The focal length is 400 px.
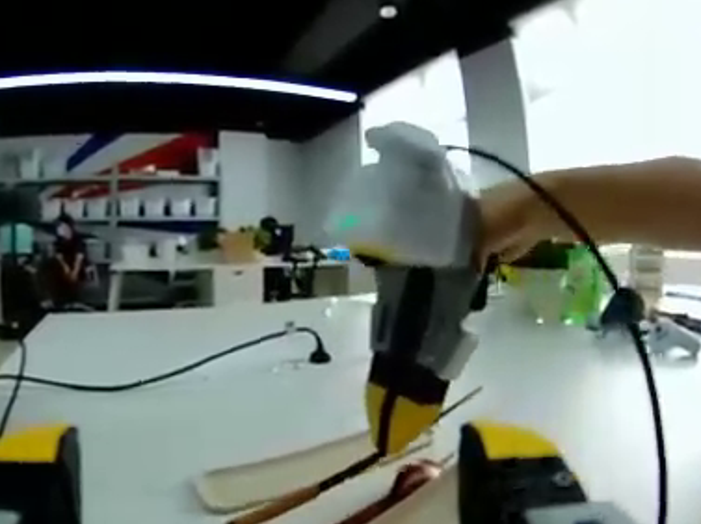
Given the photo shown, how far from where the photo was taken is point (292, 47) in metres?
3.200

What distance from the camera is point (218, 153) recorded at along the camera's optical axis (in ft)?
15.381

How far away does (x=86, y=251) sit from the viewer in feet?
11.650

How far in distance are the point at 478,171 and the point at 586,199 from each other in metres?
2.895

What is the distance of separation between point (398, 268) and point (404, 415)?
95 millimetres

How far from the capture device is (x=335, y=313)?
40.96 inches

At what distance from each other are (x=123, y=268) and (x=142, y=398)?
8.542 ft

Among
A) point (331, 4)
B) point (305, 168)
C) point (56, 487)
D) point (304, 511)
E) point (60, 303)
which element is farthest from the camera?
point (305, 168)

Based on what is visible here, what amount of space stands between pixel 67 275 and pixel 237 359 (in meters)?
3.797

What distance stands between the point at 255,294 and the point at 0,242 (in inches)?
93.20

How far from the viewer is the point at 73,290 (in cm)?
329.0

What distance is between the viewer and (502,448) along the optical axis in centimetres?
9.4

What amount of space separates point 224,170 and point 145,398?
15.444 ft

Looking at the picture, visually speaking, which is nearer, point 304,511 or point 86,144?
point 304,511

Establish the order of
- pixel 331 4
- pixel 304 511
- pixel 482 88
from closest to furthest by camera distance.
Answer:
1. pixel 304 511
2. pixel 331 4
3. pixel 482 88

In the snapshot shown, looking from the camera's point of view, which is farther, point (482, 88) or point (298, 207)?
point (298, 207)

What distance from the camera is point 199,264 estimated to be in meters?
2.694

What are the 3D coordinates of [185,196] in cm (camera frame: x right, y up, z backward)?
(-201.0, 82.2, -443.8)

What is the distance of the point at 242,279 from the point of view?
2811mm

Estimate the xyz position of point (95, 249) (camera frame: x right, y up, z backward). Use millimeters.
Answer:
(-2856, 138, -3739)

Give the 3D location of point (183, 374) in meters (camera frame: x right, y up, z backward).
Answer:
(-0.242, -0.169, -0.522)

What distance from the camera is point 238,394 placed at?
0.473m

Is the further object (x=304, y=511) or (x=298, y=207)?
(x=298, y=207)
